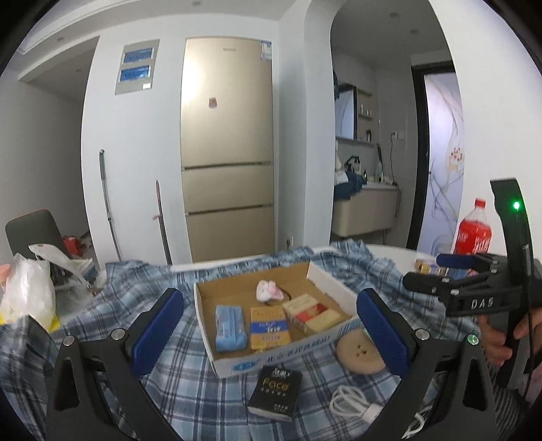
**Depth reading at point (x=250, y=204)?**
1185 mm

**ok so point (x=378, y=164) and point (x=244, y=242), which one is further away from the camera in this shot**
point (x=378, y=164)

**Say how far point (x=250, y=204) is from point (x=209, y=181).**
266 mm

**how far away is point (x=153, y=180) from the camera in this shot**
1371 mm

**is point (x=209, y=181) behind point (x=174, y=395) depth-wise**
yes

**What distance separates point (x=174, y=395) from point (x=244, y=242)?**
1077 mm

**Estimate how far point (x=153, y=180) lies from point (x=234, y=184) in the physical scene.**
741 mm

